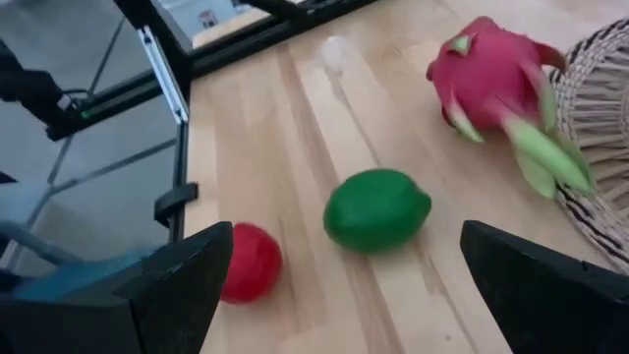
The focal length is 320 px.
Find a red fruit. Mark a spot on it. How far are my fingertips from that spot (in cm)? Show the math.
Where the fingertips would meet: pixel (347, 233), depth ≈ 10.9 cm
Red fruit: pixel (250, 261), depth ≈ 24.8 cm
Ahead = object depth - fingertip depth = 24.8 - 10.9 = 13.9 cm
Right of the fingertips ≈ -6.2 cm
Down from the fingertips ≈ 4.5 cm
Total distance = sqrt(ahead^2 + right^2 + down^2) = sqrt(13.9^2 + (-6.2)^2 + 4.5^2) = 15.9 cm
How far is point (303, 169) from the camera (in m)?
0.35
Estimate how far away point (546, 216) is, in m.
0.25
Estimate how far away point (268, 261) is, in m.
0.26
